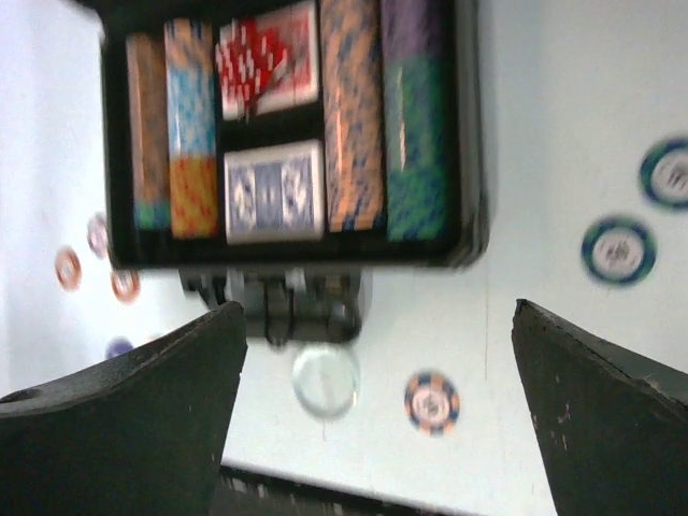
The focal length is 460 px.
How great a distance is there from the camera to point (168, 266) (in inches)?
15.09

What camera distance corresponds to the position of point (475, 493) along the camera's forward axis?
30.7cm

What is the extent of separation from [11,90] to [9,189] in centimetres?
11.8

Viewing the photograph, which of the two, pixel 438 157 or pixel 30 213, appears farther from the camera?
pixel 30 213

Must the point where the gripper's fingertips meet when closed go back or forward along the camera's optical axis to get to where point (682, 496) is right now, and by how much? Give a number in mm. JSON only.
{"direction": "back", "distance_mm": 86}

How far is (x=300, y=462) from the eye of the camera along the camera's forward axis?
381 millimetres

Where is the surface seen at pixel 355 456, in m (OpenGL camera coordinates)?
(0.009, -0.153, -0.355)

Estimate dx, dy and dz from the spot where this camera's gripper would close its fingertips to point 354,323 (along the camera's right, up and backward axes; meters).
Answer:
(-0.004, -0.028, -0.179)

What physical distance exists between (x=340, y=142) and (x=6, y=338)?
542 millimetres

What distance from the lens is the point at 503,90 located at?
0.29 metres

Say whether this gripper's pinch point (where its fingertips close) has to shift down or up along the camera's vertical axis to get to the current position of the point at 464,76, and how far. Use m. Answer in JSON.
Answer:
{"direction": "up", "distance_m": 0.120}

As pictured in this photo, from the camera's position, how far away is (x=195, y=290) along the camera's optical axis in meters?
0.38

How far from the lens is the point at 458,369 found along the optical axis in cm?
31.1

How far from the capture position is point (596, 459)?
88 mm

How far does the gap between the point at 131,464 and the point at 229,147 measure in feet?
1.06

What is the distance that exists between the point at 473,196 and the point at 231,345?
173 millimetres

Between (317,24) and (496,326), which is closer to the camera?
(496,326)

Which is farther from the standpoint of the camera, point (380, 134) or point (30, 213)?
point (30, 213)

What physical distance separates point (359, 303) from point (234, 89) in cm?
19.4

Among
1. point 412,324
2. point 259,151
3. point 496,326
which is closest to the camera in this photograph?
point 496,326

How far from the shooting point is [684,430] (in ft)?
0.20

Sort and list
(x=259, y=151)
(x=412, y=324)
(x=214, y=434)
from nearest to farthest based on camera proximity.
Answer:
1. (x=214, y=434)
2. (x=412, y=324)
3. (x=259, y=151)

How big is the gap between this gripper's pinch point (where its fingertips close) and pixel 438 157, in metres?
0.15

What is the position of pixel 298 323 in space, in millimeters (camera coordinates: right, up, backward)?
(-34, -49, -351)

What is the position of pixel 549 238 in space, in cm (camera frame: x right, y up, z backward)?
(12.9, 1.2, -27.9)

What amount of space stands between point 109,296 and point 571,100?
1.523 feet

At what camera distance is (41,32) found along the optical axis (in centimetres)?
54.5
